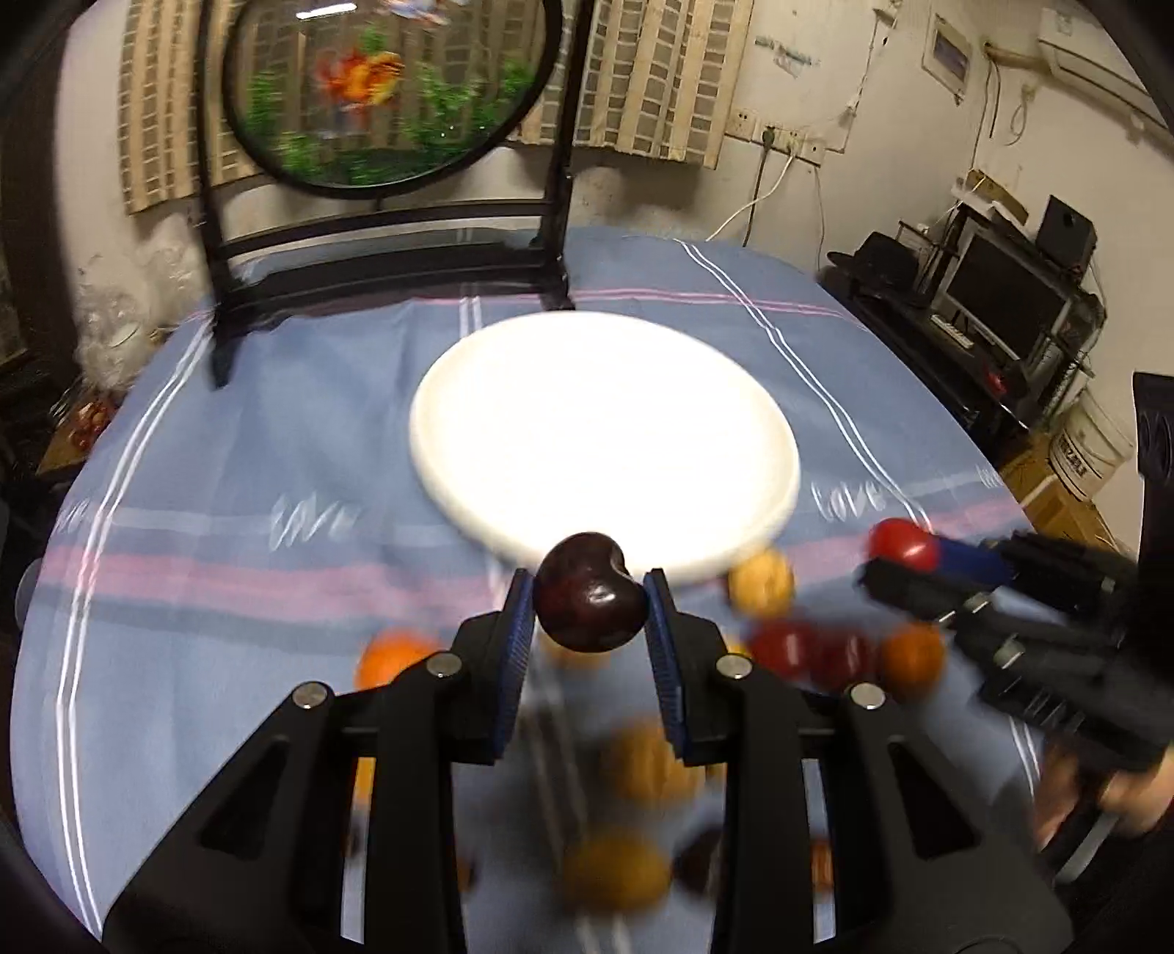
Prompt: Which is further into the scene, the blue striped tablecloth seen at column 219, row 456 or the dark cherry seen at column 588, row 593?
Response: the blue striped tablecloth

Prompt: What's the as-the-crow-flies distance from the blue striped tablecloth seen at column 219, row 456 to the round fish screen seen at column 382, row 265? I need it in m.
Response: around 0.233 m

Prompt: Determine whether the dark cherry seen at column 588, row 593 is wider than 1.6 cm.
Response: yep

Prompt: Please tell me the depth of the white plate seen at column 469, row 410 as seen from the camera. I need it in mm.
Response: around 303 mm

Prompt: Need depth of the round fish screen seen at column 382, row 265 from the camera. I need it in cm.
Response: around 37.1 cm

